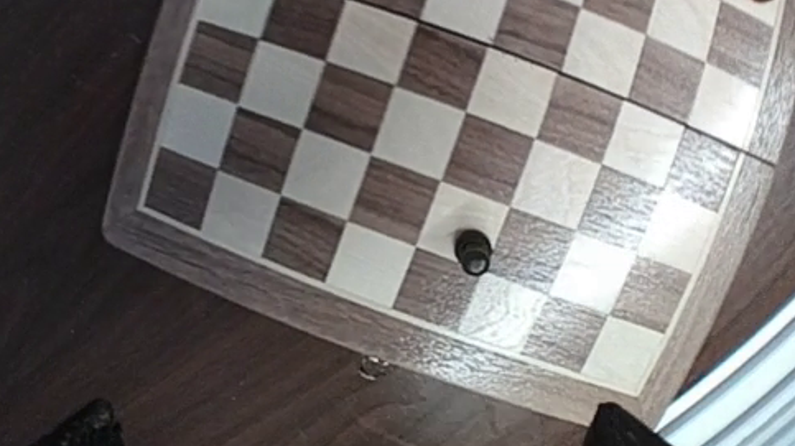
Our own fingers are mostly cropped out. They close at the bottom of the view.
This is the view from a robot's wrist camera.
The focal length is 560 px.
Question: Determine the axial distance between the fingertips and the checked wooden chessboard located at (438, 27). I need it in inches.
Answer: 6.2 in

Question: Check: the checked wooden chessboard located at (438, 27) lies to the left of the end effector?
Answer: No

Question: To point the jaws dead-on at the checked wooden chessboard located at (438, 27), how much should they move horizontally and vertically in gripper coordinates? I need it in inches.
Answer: Right: 1.3 in, up: 1.7 in

